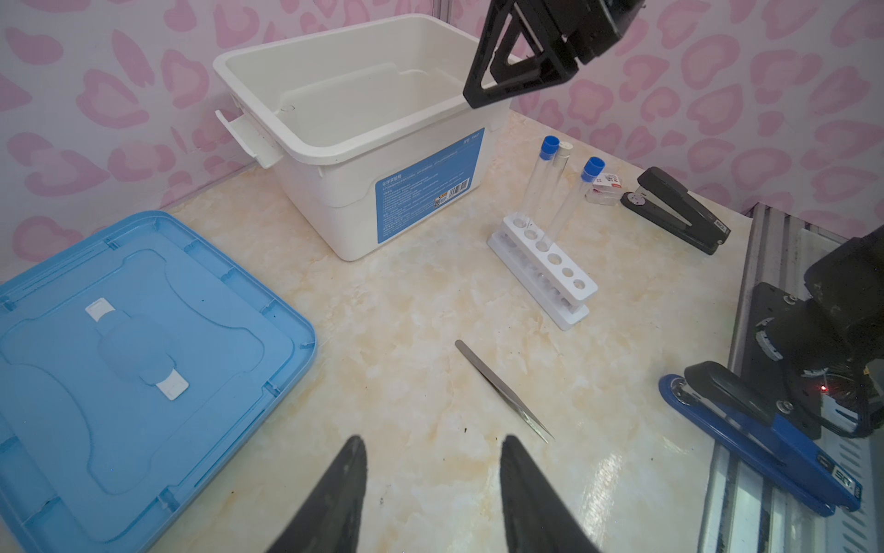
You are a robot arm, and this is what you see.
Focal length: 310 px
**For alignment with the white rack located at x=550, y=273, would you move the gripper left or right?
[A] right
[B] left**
A

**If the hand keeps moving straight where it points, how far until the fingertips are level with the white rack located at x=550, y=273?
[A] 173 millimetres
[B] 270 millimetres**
B

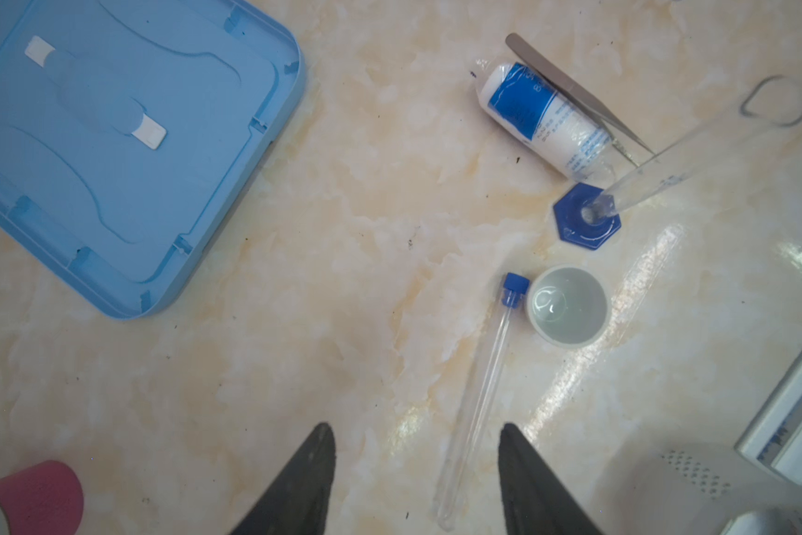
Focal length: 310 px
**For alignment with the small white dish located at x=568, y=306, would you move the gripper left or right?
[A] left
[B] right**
B

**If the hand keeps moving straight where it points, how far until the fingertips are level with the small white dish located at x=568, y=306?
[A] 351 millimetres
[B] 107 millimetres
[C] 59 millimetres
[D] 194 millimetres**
B

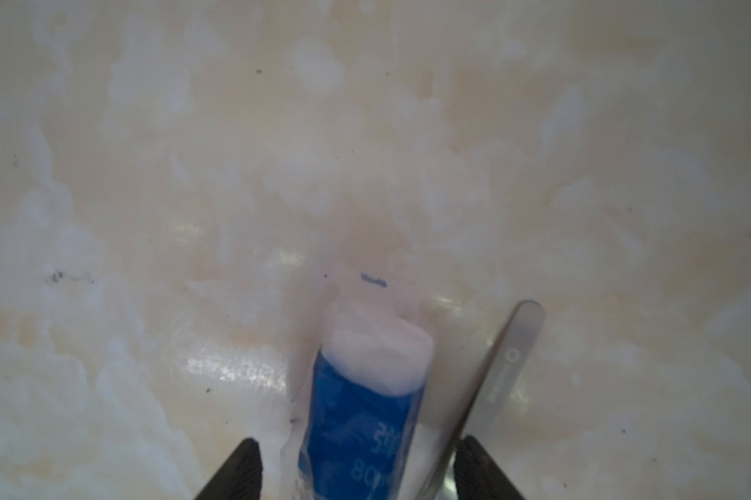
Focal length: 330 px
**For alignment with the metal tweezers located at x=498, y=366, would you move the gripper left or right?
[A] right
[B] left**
A

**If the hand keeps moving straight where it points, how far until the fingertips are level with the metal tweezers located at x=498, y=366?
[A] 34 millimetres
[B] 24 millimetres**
B

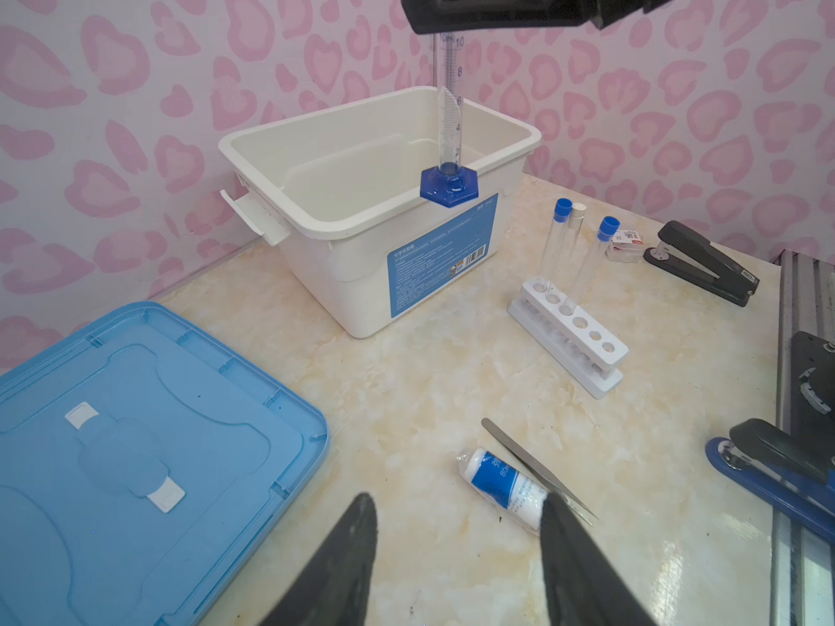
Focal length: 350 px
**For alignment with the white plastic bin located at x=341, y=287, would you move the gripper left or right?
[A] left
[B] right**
A

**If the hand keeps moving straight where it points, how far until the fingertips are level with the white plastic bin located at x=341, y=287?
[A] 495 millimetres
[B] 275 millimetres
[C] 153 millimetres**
B

